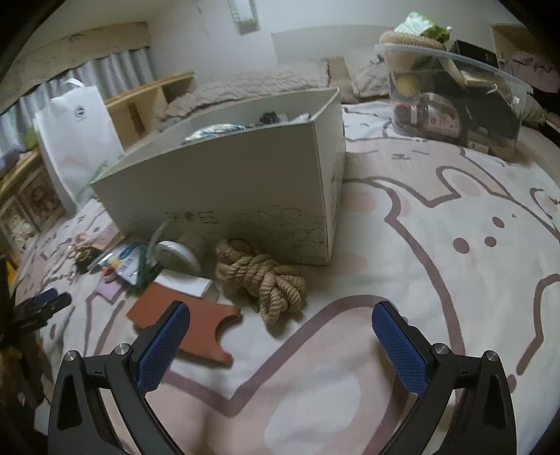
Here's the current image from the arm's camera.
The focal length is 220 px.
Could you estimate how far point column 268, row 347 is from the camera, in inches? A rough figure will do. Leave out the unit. 5
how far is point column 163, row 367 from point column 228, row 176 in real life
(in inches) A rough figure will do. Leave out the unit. 5
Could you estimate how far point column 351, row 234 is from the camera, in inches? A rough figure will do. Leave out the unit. 8
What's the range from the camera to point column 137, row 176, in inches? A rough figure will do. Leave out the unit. 6
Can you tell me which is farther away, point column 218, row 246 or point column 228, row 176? point column 218, row 246
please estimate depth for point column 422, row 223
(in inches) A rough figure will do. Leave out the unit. 7
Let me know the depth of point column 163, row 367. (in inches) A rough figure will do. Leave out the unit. 3
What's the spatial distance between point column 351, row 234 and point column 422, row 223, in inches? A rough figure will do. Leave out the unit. 3
